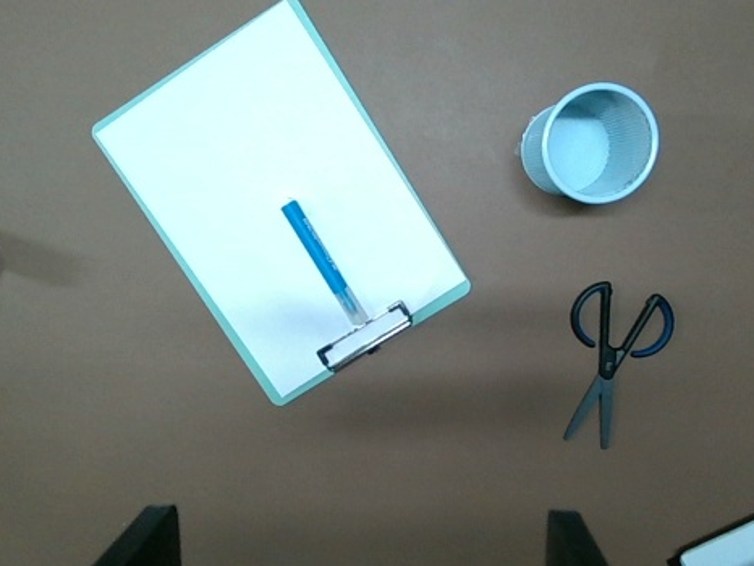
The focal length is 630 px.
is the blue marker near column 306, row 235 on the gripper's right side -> No.
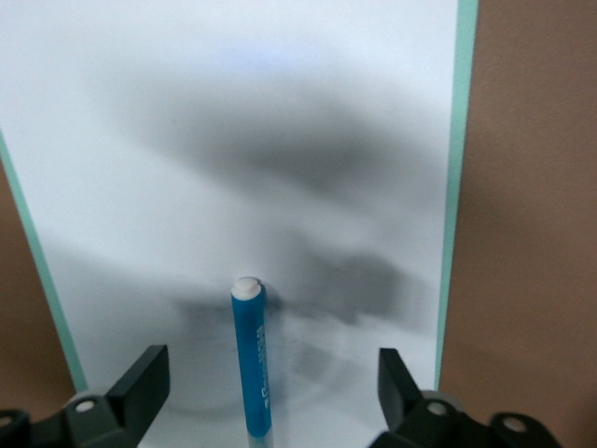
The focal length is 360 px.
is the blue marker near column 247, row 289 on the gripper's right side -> No.
